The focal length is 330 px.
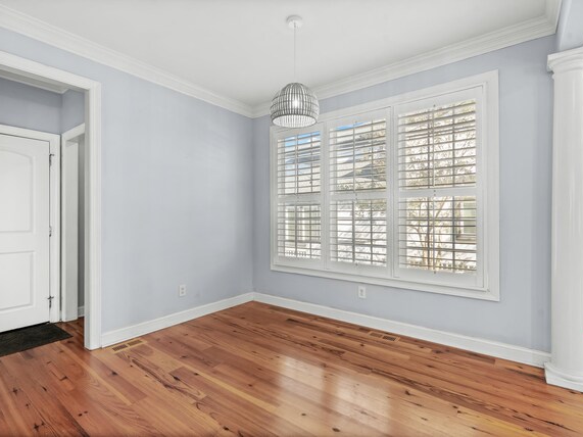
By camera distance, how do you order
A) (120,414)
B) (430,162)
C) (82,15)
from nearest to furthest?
1. (120,414)
2. (82,15)
3. (430,162)

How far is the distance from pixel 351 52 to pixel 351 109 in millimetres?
680

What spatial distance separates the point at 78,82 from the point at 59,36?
0.35 m

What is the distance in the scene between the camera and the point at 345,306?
12.0 ft

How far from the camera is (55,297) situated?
370 cm

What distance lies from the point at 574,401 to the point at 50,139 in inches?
206

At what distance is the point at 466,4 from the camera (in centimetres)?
236

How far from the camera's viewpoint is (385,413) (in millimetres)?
1991

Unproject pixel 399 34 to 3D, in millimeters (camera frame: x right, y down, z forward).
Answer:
(895, -1527, 2720)

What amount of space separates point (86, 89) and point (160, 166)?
0.94 meters

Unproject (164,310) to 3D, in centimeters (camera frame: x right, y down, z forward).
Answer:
(-137, 100, 351)

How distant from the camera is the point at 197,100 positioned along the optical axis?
3.81m

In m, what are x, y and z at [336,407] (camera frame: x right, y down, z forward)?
(0.28, 1.19, 2.05)

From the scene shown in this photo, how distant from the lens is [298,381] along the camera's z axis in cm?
236

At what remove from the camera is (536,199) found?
2593mm

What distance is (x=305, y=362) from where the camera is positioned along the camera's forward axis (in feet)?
8.72

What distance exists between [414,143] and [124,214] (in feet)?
9.48

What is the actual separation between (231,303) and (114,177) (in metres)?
2.10

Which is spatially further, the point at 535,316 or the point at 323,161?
the point at 323,161

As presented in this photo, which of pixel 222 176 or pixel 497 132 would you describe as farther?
pixel 222 176

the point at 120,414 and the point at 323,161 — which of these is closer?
the point at 120,414

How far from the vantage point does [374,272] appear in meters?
3.43

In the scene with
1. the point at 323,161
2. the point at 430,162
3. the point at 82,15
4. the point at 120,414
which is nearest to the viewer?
the point at 120,414
